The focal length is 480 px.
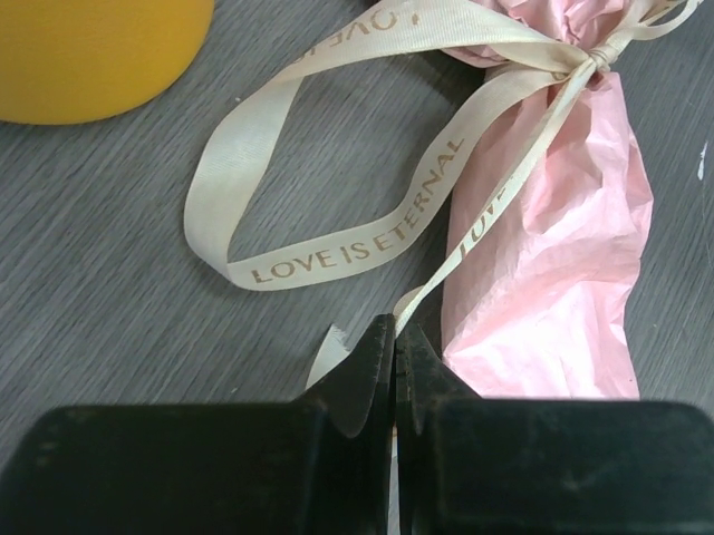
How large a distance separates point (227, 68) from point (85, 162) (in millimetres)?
69

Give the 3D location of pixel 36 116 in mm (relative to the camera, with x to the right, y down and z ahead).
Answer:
(-110, -52, 176)

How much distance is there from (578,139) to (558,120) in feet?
0.040

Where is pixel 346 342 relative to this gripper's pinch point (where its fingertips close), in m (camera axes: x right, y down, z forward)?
(-0.015, 0.015, 0.065)

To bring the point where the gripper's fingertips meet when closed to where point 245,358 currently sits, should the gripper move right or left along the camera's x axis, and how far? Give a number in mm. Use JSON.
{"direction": "left", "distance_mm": 56}

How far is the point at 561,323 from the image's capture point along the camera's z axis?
20.6 cm

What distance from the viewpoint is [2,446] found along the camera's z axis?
0.181 m

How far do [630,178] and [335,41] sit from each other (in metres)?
0.140

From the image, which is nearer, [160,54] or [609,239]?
[160,54]

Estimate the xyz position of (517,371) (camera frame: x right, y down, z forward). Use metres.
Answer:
(0.069, 0.045, 0.200)

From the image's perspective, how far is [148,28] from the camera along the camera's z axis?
158mm

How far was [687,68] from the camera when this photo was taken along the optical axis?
0.283 metres

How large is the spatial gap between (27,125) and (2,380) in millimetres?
95

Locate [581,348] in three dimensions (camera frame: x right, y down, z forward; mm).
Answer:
(101, 36, 207)

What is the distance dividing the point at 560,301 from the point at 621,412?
188 millimetres

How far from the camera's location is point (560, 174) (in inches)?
7.53

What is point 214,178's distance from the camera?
0.203m

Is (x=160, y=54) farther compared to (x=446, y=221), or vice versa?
(x=446, y=221)

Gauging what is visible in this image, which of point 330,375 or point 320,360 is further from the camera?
point 320,360

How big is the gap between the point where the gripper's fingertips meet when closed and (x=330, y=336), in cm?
6.9

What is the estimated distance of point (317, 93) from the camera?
0.727 ft

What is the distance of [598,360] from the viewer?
0.694 ft

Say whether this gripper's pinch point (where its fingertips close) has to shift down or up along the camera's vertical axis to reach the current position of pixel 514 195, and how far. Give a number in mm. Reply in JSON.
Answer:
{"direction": "up", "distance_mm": 48}

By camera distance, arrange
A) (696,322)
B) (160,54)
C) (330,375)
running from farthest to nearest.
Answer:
(696,322)
(160,54)
(330,375)

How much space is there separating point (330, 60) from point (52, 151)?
111 millimetres

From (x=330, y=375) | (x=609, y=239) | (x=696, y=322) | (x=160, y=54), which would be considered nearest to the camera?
(x=330, y=375)

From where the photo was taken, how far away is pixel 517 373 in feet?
0.657
